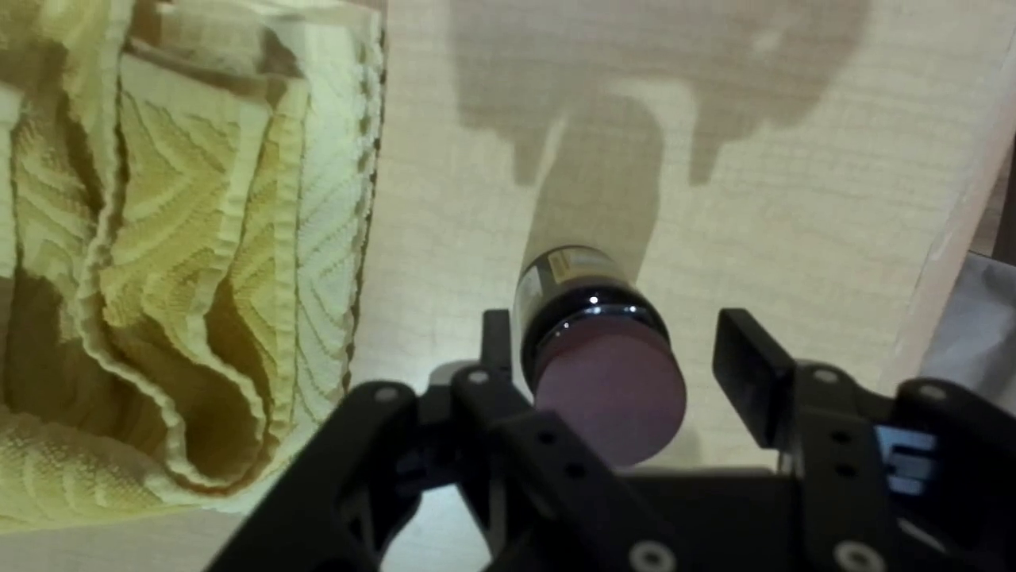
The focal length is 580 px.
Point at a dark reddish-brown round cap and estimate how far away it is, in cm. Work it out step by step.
Position in the image: (605, 372)
Edge pixels: (556, 337), (676, 432)
Apparent span = sqrt((676 - 556)^2 + (432 - 337)^2) = 153 px
Real span ≈ 3.9 cm
Distance = focal length * real span / apparent span = 580 * 3.9 / 153 = 14.8 cm
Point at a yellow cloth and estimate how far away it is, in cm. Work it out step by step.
Position in the image: (156, 149)
Edge pixels: (190, 68), (190, 505)
Apparent span = 505 - 68 = 437 px
Real span ≈ 13.7 cm
Distance = focal length * real span / apparent span = 580 * 13.7 / 437 = 18.2 cm
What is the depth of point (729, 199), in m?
0.232
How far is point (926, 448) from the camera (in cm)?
11.2
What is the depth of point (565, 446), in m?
0.094
